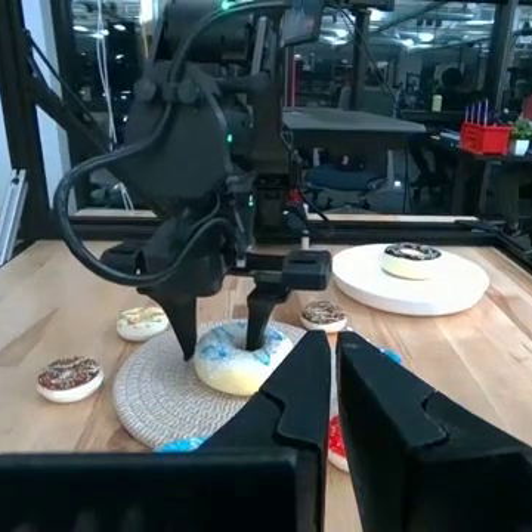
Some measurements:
(1) Q: how far are the fingertips from the white-blue donut near (234, 370)? Tell me briefly.
Solution: About 275 millimeters.
(2) what depth is the brown sprinkled donut near (70, 371) at
Tell me briefly.
Solution: About 390 millimeters.
(3) sideways + vertical offset from gripper axis to the brown sprinkled donut near (70, 371)
Tell me briefly.
Solution: Just 192 millimeters left and 160 millimeters down.
